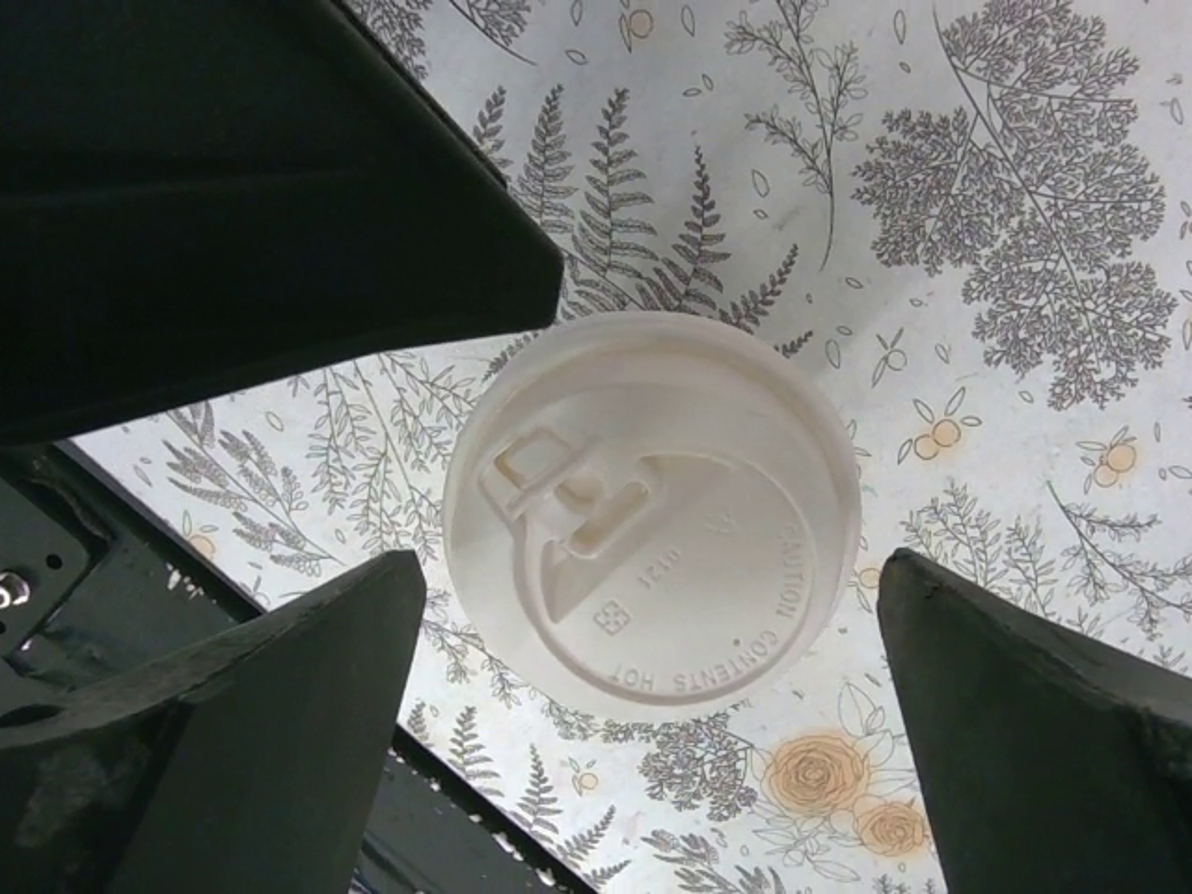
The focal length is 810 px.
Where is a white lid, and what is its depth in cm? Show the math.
Pixel: (656, 494)
Edge pixels: (444, 516), (859, 516)
Size in the image = 859 - 444 = 415 px
Physical size ≈ 8.3 cm
Distance = focal length * physical size / size in the image = 810 * 8.3 / 415 = 16.2 cm
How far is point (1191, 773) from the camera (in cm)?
6.2
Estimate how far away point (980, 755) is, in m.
0.103
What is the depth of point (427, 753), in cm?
32.9
